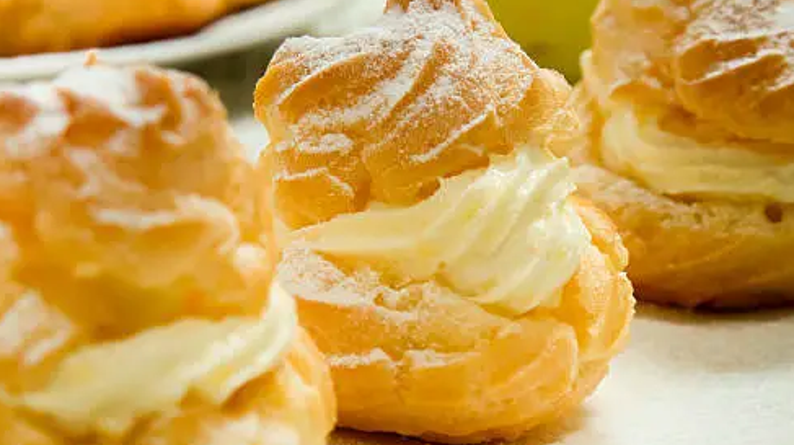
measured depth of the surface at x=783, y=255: 319 mm
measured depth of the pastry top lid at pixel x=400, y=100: 281 mm
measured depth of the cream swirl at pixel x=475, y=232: 278 mm
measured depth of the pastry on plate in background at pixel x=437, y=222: 279 mm
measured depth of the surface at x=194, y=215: 233 mm
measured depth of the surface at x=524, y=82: 287 mm
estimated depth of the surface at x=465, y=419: 280 mm
